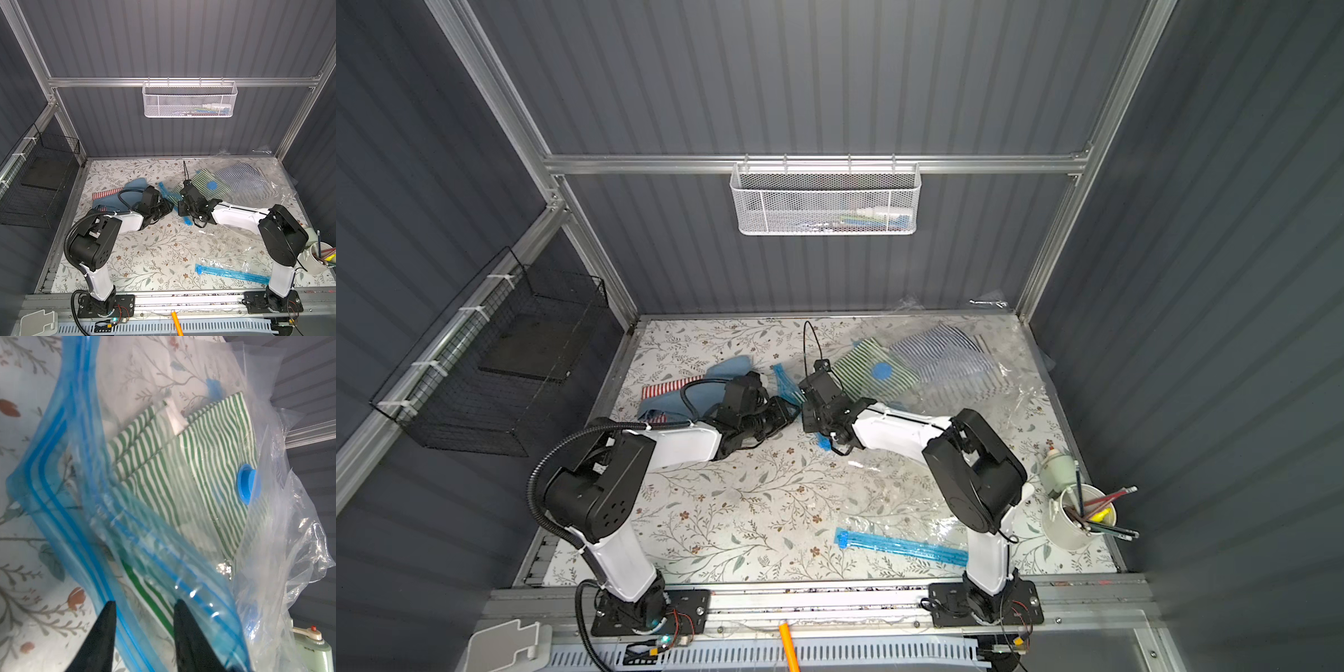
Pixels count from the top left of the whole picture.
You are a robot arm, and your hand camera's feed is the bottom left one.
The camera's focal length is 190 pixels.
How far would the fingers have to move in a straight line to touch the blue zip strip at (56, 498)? 7.5 cm
